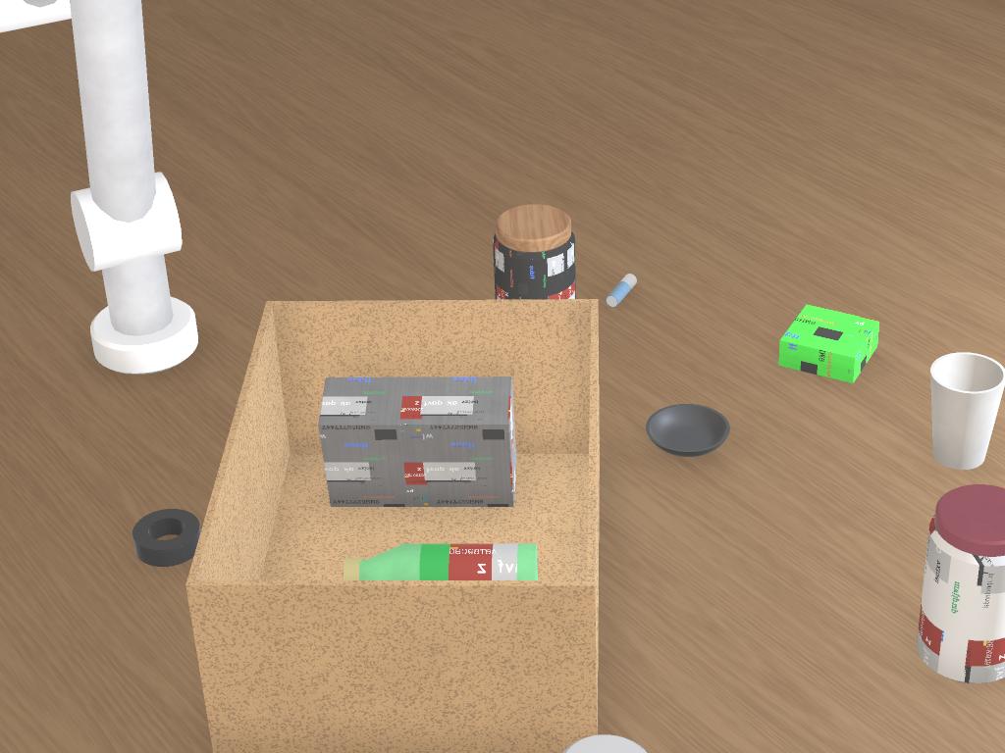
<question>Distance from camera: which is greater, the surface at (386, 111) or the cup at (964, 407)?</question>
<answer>the surface at (386, 111)</answer>
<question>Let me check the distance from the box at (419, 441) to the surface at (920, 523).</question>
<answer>0.45 m</answer>
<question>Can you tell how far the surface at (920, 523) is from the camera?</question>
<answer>1.72 m</answer>
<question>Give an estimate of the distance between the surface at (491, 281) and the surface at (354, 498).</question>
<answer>0.42 m</answer>
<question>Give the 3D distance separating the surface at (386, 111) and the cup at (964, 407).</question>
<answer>0.99 m</answer>
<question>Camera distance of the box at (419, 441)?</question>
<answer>1.70 m</answer>
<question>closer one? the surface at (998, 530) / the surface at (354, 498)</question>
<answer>the surface at (998, 530)</answer>
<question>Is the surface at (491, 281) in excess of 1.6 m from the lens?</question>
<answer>yes</answer>
